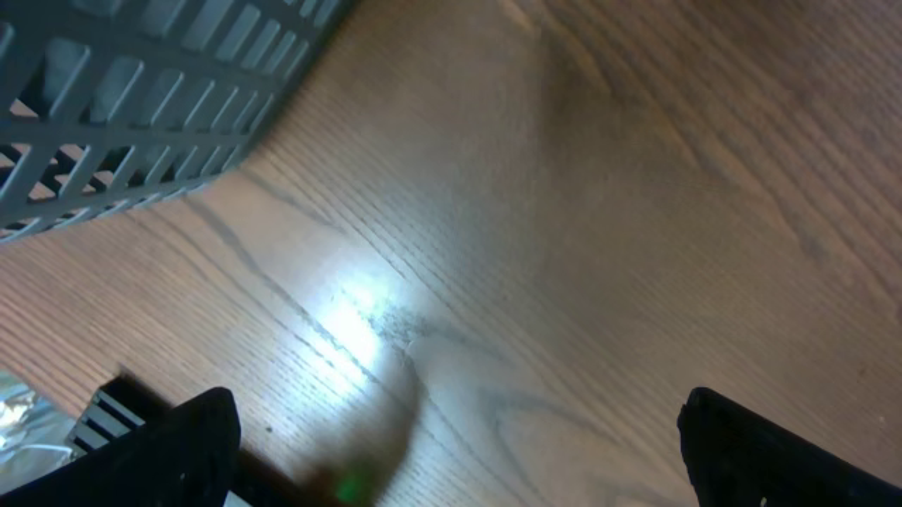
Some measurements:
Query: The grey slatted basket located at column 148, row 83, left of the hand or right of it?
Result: left
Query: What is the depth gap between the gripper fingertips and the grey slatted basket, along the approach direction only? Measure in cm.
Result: approx. 10.6 centimetres
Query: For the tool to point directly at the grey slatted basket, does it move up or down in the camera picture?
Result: up
